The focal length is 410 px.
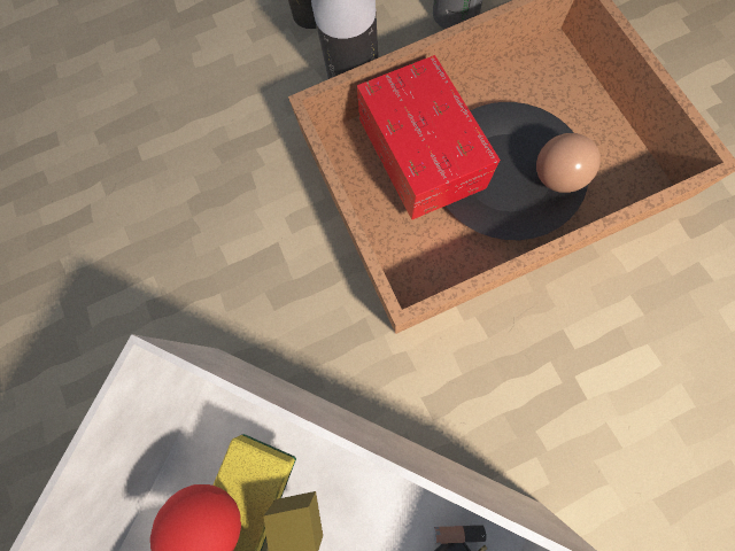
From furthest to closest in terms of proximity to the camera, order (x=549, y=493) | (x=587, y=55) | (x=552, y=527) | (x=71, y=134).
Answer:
1. (x=71, y=134)
2. (x=587, y=55)
3. (x=549, y=493)
4. (x=552, y=527)

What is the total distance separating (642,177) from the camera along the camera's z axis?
0.514 meters

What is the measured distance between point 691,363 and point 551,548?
311mm

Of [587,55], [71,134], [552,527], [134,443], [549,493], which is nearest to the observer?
[552,527]

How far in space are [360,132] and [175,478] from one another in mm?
476

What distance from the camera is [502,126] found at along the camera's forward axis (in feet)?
1.753

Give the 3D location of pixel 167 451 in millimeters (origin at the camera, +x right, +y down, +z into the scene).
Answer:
(-225, 198, 465)

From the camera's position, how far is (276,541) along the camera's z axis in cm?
34.9

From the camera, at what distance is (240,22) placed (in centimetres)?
61.5

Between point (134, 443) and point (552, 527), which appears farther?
point (134, 443)

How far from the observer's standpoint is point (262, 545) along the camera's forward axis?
0.405 meters

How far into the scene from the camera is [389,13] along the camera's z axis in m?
0.602

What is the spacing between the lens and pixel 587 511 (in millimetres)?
433

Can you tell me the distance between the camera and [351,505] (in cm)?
44.6

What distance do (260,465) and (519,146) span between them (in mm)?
478

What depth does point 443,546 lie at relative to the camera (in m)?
0.418

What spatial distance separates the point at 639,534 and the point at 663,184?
39.7 centimetres

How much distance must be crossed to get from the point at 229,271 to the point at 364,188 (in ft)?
0.663

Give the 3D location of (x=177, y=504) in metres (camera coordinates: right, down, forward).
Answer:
(-0.157, 0.189, 0.341)

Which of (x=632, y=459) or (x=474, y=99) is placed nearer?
(x=632, y=459)

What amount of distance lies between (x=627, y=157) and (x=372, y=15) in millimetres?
357

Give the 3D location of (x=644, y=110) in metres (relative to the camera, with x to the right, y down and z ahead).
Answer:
(0.337, -0.200, 0.502)

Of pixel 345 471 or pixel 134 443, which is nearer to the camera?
pixel 134 443
